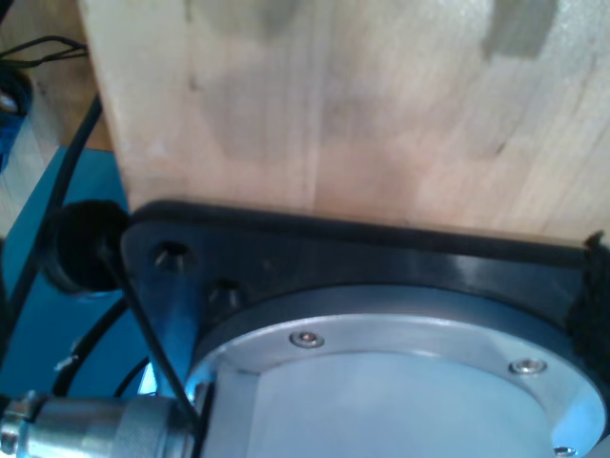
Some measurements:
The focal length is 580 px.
The real-world distance between the wooden board @ (x=362, y=104) and the spot at (x=189, y=157) is approximately 38 mm.
The distance between the lens and the wooden board @ (x=362, y=104) is 108 mm.
The spot at (x=465, y=396) appears at a camera distance of 134 mm.
The depth at the spot at (x=189, y=157) is 121 mm.
The spot at (x=271, y=403) has a depth from the camera of 140 mm.
